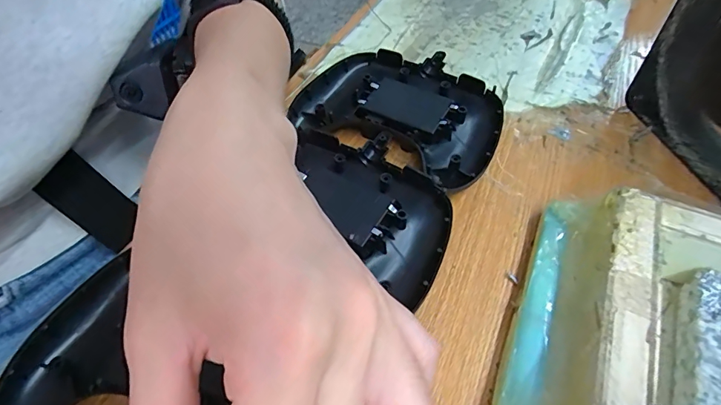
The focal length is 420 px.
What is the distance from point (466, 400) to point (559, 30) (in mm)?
316

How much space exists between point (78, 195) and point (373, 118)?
0.626 feet

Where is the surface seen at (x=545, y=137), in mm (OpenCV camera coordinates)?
(117, -41, 268)

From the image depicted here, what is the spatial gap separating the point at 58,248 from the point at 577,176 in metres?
0.320

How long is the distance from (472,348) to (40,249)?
0.259 metres

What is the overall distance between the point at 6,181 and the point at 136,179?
9.5cm

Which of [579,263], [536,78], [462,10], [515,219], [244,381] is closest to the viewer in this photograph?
[244,381]

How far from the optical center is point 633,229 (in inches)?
6.81

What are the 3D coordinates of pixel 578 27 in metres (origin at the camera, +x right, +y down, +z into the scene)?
(0.184, -0.149, 0.357)

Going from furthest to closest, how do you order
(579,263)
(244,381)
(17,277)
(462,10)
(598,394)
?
(462,10) > (17,277) > (579,263) > (598,394) > (244,381)

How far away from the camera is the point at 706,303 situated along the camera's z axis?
0.554 feet

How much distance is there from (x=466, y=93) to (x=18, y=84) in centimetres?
24.3

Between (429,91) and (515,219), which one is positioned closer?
(515,219)

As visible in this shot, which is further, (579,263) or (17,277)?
(17,277)

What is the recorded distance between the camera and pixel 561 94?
293 millimetres

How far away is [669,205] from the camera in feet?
0.598

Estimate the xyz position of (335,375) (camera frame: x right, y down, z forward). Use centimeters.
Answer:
(-0.6, 4.2, 10.3)

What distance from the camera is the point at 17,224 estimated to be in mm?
251

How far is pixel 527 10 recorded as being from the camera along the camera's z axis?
1.190 ft

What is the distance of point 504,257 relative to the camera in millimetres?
216

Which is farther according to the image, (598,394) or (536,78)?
(536,78)

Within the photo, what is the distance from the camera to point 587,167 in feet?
0.829

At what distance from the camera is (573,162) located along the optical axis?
0.843 ft
